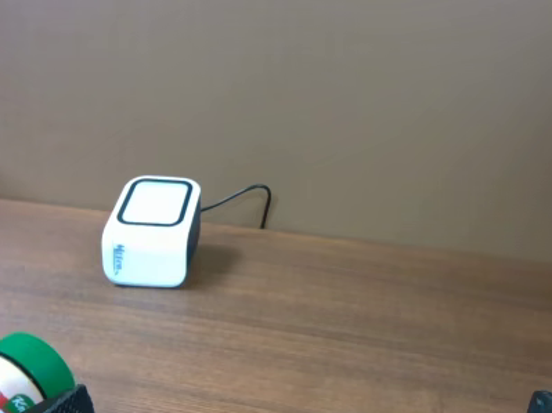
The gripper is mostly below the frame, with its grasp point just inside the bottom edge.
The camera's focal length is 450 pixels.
Prompt: Is the green lid at (22, 347) positioned less than 8.3 in from the arm's fingertips?
Response: No

